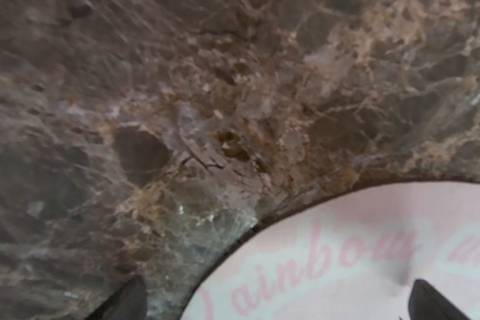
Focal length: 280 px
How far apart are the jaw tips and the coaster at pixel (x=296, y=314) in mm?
16
